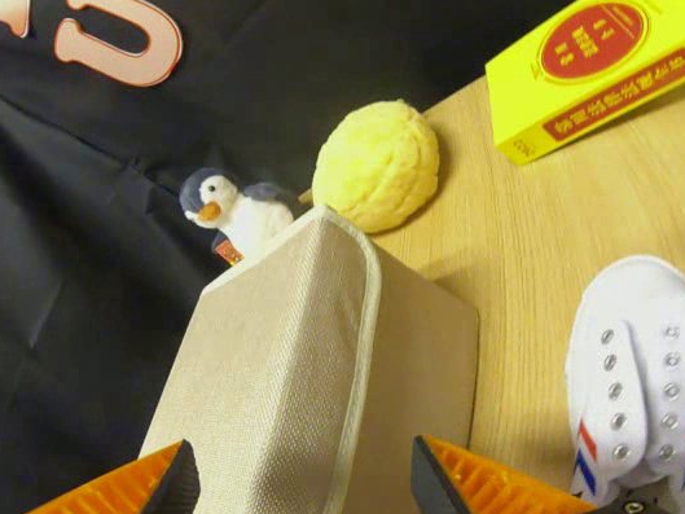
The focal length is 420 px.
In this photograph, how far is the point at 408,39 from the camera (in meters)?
0.56

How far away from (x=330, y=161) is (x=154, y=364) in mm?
778

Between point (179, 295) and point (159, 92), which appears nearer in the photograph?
point (159, 92)

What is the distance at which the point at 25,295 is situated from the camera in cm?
77.5

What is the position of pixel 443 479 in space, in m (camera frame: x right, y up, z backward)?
(0.032, -0.075, -0.108)

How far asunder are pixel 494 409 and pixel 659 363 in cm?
13.4

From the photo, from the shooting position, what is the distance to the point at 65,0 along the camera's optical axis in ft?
1.76

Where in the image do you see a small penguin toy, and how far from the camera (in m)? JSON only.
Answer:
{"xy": [235, 212], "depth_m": 0.614}

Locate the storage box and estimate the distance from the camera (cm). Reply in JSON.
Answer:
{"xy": [299, 400], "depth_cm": 18.4}

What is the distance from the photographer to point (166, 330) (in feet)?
3.21

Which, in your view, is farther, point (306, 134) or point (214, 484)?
point (306, 134)

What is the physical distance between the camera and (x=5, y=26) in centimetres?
58.6

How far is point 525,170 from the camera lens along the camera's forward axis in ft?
1.22

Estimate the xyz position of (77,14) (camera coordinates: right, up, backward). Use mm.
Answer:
(-494, 554, -574)

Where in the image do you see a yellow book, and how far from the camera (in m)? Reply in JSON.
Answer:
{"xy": [604, 61], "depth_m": 0.263}

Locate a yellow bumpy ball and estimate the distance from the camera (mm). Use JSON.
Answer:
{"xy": [377, 165], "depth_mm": 417}

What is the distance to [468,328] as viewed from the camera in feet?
1.00

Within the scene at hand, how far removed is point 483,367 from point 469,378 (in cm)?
2.0

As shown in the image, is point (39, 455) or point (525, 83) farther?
point (39, 455)

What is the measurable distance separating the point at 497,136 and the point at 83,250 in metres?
0.94

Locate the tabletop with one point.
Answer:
[662, 180]

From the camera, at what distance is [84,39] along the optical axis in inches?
25.05
